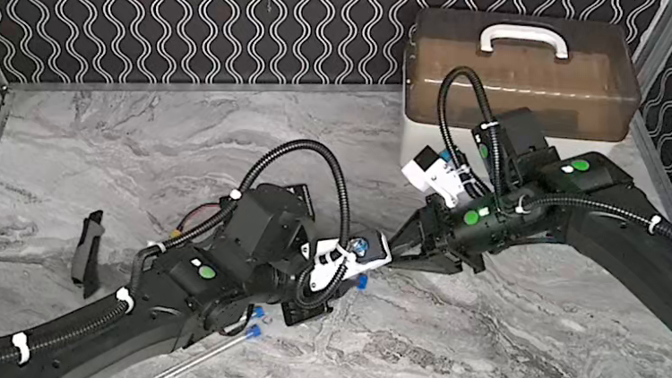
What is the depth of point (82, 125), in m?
1.177
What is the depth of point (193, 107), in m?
1.204
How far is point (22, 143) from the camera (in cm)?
115.3
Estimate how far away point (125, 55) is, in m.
1.227
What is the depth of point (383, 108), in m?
1.203
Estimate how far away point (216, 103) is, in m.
1.205
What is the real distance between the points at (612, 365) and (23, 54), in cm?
107.6
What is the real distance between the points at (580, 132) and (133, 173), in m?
0.710
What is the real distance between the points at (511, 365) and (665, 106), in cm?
58.8
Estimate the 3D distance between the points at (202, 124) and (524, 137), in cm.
63.2
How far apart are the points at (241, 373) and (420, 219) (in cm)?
34.2
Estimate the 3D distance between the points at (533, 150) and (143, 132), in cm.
70.2
